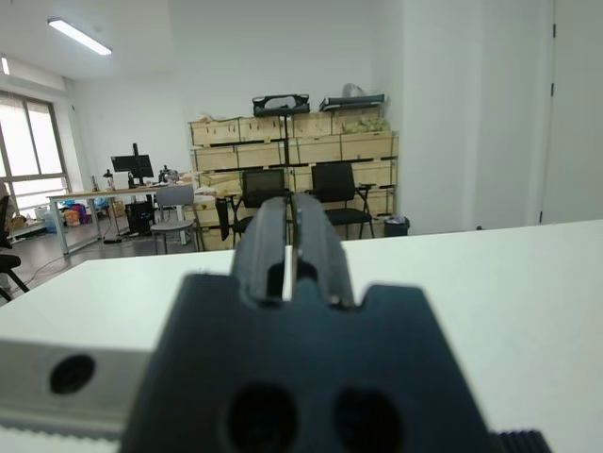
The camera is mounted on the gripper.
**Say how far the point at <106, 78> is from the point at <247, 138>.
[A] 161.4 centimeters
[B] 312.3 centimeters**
B

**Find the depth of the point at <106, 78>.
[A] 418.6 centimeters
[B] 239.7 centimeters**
A

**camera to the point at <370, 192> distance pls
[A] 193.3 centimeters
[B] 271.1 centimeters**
B

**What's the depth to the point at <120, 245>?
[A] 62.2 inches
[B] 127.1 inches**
B

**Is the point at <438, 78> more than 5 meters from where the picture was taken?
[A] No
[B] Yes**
A

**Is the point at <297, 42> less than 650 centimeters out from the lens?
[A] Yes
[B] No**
A

